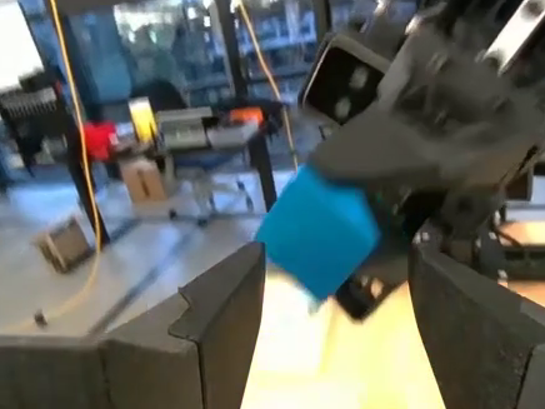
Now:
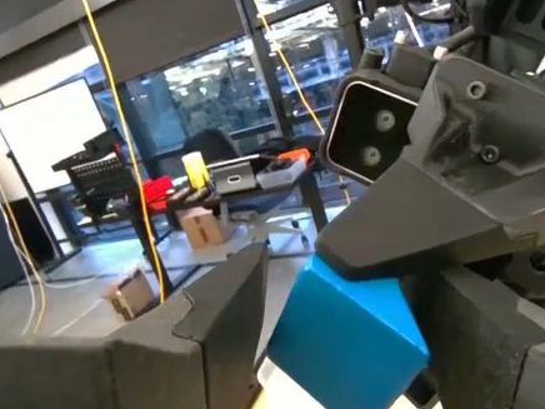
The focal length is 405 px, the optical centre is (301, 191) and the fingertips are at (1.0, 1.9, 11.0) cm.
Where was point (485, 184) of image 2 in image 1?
[434, 134]
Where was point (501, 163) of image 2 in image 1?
[448, 121]
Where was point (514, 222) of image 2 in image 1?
[449, 164]
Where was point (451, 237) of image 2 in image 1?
[405, 168]
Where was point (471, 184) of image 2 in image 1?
[424, 133]
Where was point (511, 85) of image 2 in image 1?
[464, 62]
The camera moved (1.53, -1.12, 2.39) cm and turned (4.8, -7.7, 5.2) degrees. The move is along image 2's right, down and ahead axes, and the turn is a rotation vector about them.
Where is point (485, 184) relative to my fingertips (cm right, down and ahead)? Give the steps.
In image 1: (434, 134)
Lens distortion: small
Without the rotation = (434, 134) rotated by (-4.8, 7.7, -5.2) degrees = (491, 151)
Disparity in y = 151 - 184 = -33 px
Pixels from centre = 151 - 191 = -40 px
Depth = (focal length · move down - pixels from centre · move ahead) / disparity = (405 · (-1.12) - (-40) · 2.39) / (-33) = (-453.6 - (-95.6)) / (-33) = -358 / (-33) = 10.8 cm
Right of the camera = (x - centre x) · depth / focal length = (485 - 301) · 10.8 / 405 = 4.9 cm
Down from the camera = (y - centre y) · depth / focal length = (184 - 191) · 10.8 / 405 = -0.2 cm
Offset = (right, down, depth) - fingertips = (4.9, -0.2, 10.8) - (1.0, 1.9, 11.0) = (3.9, -2.1, -0.2) cm
Between the fingers? no
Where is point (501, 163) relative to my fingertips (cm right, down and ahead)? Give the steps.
In image 1: (448, 121)
Lens distortion: small
Without the rotation = (448, 121) rotated by (-4.8, 7.7, -5.2) degrees = (505, 136)
Disparity in y = 136 - 163 = -27 px
Pixels from centre = 136 - 191 = -55 px
Depth = (focal length · move down - pixels from centre · move ahead) / disparity = (405 · (-1.12) - (-55) · 2.39) / (-27) = (-453.6 - (-131.45)) / (-27) = -322.15 / (-27) = 11.9 cm
Right of the camera = (x - centre x) · depth / focal length = (501 - 301) · 11.9 / 405 = 5.9 cm
Down from the camera = (y - centre y) · depth / focal length = (163 - 191) · 11.9 / 405 = -0.8 cm
Offset = (right, down, depth) - fingertips = (5.9, -0.8, 11.9) - (1.0, 1.9, 11.0) = (4.9, -2.7, 0.9) cm
Between the fingers? no
